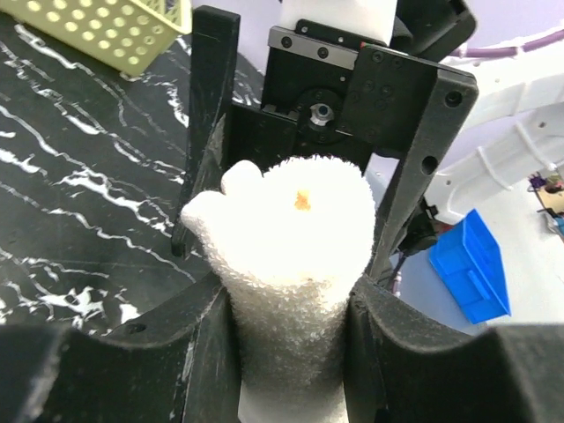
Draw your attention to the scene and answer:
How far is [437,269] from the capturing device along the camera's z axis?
0.837 metres

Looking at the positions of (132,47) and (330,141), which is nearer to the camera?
(330,141)

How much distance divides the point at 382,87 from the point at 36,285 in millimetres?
247

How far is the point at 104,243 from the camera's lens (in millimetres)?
302

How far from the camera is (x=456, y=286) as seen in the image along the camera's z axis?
82.4 cm

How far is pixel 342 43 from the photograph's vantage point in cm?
19.7

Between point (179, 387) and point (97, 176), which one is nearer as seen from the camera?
point (179, 387)

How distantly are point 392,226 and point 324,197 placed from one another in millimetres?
103

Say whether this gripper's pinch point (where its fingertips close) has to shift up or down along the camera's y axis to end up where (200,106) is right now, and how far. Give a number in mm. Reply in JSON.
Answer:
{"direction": "up", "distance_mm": 73}

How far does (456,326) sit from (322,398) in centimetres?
76.1

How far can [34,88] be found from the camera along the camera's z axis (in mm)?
324

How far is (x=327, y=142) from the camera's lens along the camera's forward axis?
23.2 cm

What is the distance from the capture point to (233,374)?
0.116 metres

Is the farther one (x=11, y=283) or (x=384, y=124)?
(x=11, y=283)

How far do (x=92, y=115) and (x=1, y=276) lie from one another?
0.560 ft

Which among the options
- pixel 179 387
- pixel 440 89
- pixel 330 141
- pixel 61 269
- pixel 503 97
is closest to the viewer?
pixel 179 387

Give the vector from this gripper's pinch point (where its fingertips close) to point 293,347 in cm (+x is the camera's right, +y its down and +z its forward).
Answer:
(-0.1, 1.7, -4.5)

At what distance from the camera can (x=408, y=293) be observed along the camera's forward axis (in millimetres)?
676

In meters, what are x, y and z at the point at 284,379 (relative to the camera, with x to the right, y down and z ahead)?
(0.001, 0.051, 0.114)

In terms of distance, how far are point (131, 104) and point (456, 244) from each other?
2.287ft

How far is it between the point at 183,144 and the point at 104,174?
0.113m

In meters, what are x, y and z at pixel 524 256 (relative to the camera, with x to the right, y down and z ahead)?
(0.792, 0.145, 1.200)

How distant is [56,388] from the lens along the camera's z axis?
0.130ft

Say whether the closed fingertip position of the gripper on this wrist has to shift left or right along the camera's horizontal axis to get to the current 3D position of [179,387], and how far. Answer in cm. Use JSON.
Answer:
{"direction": "left", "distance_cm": 2.2}

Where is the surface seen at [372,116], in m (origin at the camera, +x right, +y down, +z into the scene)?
(0.049, -0.051, 0.205)

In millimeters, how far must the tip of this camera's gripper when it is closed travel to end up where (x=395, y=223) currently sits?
65

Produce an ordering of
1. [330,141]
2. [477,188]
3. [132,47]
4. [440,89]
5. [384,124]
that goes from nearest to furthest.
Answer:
[440,89], [384,124], [330,141], [132,47], [477,188]
